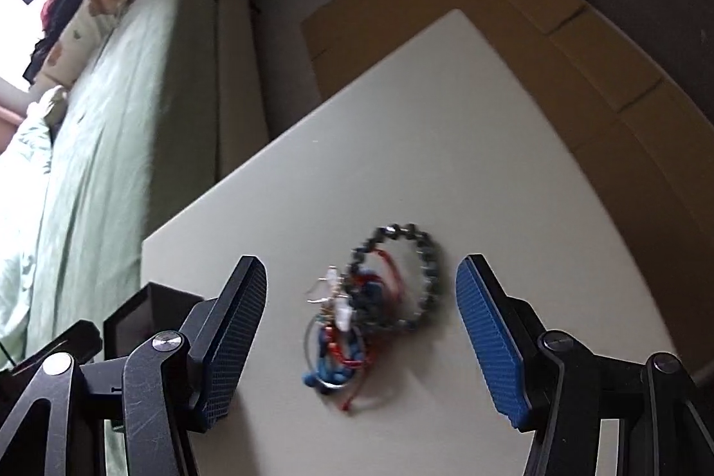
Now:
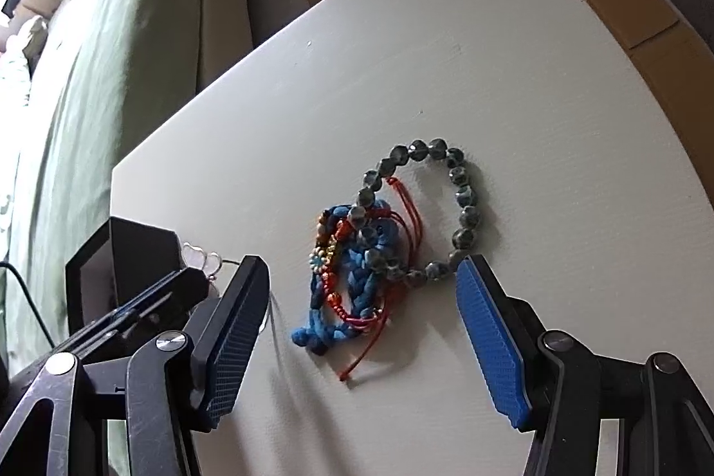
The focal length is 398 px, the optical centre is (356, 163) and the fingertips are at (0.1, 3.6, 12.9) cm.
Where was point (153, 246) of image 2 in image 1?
[185, 309]
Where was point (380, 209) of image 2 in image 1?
[368, 275]
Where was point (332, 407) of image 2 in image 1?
[334, 435]
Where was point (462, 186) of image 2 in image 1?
[428, 262]
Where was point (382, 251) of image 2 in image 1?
[368, 310]
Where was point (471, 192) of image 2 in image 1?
[435, 266]
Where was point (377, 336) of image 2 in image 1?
[367, 376]
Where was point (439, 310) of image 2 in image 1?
[415, 357]
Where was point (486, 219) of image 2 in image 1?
[447, 287]
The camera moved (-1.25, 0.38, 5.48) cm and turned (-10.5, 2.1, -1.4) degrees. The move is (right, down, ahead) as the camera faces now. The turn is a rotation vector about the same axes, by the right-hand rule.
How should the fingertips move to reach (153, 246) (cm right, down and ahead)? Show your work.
Same point in image 1: (185, 309)
Lens distortion: significant, but it mostly cancels in the depth
Corrected for the turn = (185, 309) rotated by (10.5, -2.1, 1.4) degrees = (173, 228)
Parallax in x = 173 − 153 = 20 px
Pixels from centre = 173 − 356 = -183 px
Depth = (focal length × move right − pixels from centre × move ahead) ÷ parallax = (398 × (-1.25) − (-183) × 5.48) ÷ 20 = (-497.5 − (-1002.84)) ÷ 20 = 505.34 ÷ 20 = 25.3 cm
Right of the camera ≈ -14.5 cm
Down from the camera ≈ 5.9 cm
Offset = (right, down, depth) − fingertips = (-14.5, 5.9, 25.3) − (0.1, 3.6, 12.9) = (-14.6, 2.3, 12.4) cm
If I closed now, would that point be between the fingertips? no
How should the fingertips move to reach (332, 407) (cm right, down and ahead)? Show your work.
Same point in image 1: (334, 435)
Lens distortion: too large to triangulate
Estimated depth ≈ 17.3 cm
Right of the camera ≈ -1.2 cm
Down from the camera ≈ 12.3 cm
Offset = (right, down, depth) − fingertips = (-1.2, 12.3, 17.3) − (0.1, 3.6, 12.9) = (-1.3, 8.7, 4.4) cm
If I closed now, would that point be between the fingertips? no
